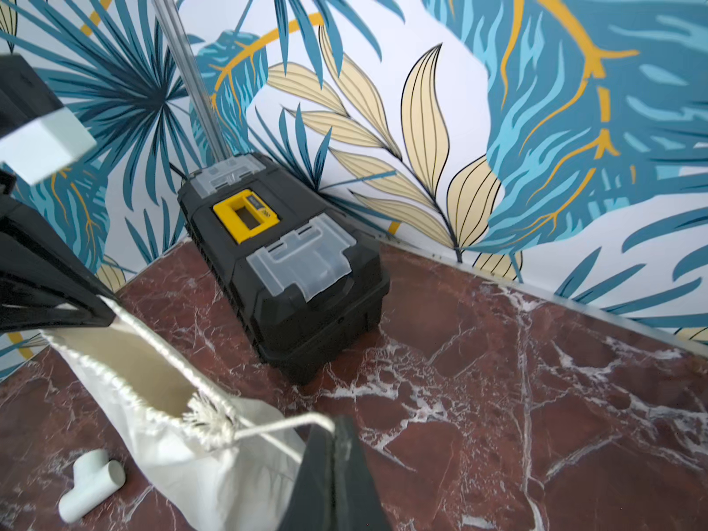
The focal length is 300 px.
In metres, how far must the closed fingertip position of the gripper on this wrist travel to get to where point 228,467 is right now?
0.096

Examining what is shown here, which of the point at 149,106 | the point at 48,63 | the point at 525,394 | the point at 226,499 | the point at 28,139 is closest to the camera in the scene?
the point at 28,139

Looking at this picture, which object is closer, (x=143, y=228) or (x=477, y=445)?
(x=477, y=445)

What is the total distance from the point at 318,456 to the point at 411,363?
0.428m

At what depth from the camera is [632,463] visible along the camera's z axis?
385 mm

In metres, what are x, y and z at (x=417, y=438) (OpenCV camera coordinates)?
(0.084, 0.216, 0.411)

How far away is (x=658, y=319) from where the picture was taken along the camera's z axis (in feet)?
1.664

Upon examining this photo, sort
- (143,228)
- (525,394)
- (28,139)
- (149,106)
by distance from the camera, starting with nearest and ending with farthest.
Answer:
(28,139) < (525,394) < (149,106) < (143,228)

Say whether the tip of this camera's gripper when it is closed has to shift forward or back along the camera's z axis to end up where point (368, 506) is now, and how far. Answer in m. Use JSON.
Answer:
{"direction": "back", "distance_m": 0.034}

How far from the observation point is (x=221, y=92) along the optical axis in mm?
685

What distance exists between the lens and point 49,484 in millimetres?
393

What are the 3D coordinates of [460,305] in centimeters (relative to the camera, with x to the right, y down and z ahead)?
(18.6, 6.5, 54.4)

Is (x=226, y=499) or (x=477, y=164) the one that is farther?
(x=477, y=164)

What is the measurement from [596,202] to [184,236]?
0.843m

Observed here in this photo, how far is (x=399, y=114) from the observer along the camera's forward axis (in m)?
0.509

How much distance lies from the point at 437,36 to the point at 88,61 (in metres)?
0.628

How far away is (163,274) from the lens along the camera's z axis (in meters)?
0.650

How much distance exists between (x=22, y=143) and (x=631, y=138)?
22.16 inches

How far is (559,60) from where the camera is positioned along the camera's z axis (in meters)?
0.375

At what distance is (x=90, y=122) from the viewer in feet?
1.800

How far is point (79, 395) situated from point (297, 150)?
59.8 centimetres

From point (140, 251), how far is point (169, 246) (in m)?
0.075

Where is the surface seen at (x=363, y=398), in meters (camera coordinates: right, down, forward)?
(0.012, 0.184, 0.447)

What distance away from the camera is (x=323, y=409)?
17.36 inches

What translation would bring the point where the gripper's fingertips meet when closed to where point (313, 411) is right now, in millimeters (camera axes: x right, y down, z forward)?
(-54, 151, 343)

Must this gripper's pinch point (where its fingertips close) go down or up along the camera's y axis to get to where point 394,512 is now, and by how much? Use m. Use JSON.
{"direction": "down", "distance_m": 0.223}
